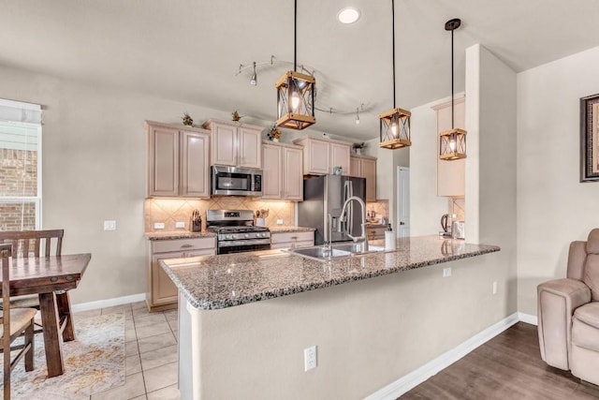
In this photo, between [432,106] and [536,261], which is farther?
[432,106]

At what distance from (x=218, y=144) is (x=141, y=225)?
4.84 feet

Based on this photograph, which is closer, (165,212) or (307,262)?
(307,262)

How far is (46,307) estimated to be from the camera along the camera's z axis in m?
2.16

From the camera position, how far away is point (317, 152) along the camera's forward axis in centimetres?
487

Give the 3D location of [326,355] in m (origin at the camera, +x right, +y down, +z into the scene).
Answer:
(0.15, 0.87, 1.64)

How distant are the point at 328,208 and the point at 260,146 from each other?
1.39 meters

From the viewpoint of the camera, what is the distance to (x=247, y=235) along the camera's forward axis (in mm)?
3945

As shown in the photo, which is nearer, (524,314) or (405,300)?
(405,300)

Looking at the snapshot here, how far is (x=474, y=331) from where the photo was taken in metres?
2.57

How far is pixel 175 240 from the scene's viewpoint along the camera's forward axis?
3498mm

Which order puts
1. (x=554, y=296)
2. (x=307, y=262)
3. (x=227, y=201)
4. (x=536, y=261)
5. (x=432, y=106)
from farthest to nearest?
1. (x=227, y=201)
2. (x=432, y=106)
3. (x=536, y=261)
4. (x=554, y=296)
5. (x=307, y=262)

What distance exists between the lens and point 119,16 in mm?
2271

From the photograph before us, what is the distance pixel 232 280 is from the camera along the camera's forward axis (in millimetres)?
1396

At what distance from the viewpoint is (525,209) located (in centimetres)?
315

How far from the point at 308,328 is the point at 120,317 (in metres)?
2.80

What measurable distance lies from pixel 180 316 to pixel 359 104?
3.46 m

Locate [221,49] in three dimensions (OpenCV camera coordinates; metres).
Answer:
(-0.73, -1.40, 2.72)

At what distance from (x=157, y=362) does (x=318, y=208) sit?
9.54 ft

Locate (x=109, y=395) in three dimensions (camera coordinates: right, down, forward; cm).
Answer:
(-128, 132, 197)

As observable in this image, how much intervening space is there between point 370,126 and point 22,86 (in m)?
4.74

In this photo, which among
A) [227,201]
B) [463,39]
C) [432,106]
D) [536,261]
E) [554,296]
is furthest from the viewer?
[227,201]

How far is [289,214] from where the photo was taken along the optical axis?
5.07m
